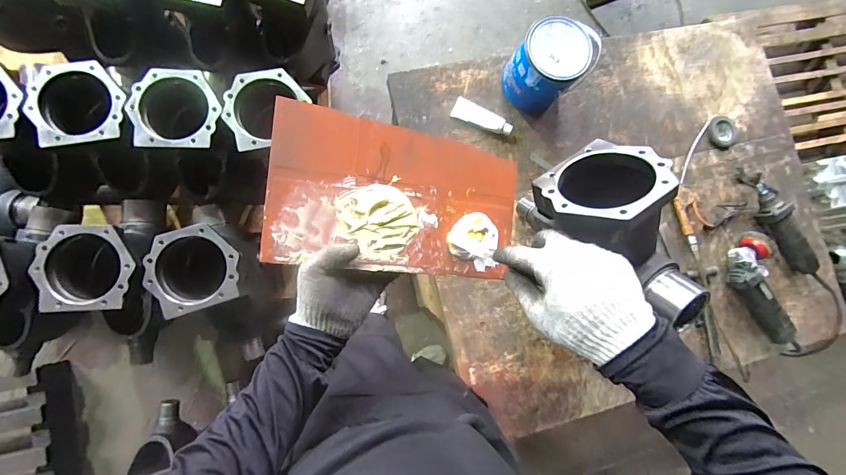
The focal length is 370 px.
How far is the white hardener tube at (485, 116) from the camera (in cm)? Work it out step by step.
Opposite edges: (453, 105), (511, 133)
True span: about 15.7 cm
Span in the image = sqrt((511 - 453)^2 + (133 - 105)^2) = 64 px
Depth = focal length * true span / span in the image = 370 * 15.7 / 64 = 90.8 cm
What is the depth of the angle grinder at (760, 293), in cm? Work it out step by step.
Opposite edges: (747, 232), (786, 351)
True span: about 32.2 cm
Span in the image = sqrt((786 - 747)^2 + (351 - 232)^2) = 125 px
Depth = focal length * true span / span in the image = 370 * 32.2 / 125 = 95.3 cm
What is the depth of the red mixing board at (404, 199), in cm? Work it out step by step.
Opposite edges: (266, 181), (514, 206)
True span: about 29.6 cm
Span in the image = sqrt((514 - 266)^2 + (206 - 181)^2) = 249 px
Depth = focal length * true span / span in the image = 370 * 29.6 / 249 = 44.0 cm
